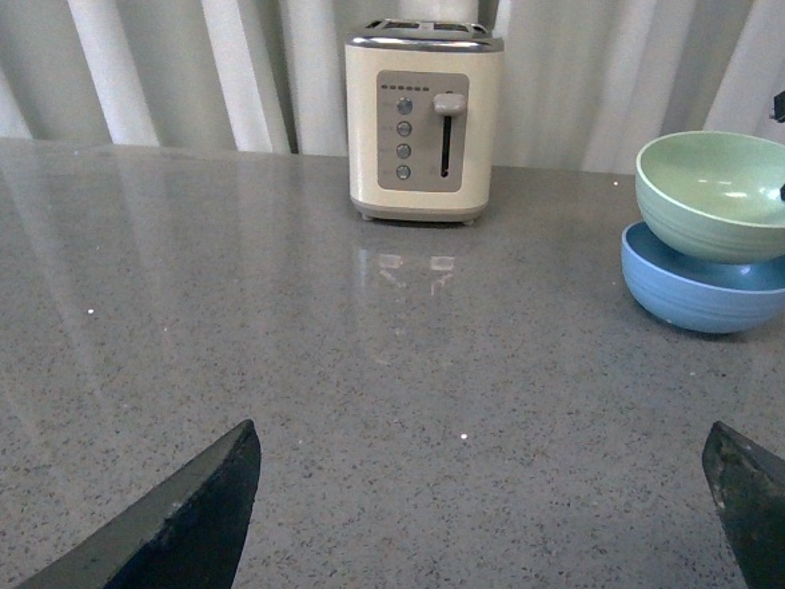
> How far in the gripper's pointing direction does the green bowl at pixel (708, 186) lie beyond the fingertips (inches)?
~14.7 in
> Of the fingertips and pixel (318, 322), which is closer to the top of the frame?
pixel (318, 322)
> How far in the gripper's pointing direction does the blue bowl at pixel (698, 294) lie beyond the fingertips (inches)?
~10.1 in
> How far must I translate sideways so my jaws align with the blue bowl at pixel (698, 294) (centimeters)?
right by 18.2 cm
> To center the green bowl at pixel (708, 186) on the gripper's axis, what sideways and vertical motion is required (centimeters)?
right by 23.1 cm, down by 5.1 cm
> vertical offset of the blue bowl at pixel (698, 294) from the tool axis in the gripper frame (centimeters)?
down by 9.6 cm
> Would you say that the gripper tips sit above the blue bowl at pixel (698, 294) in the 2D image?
no
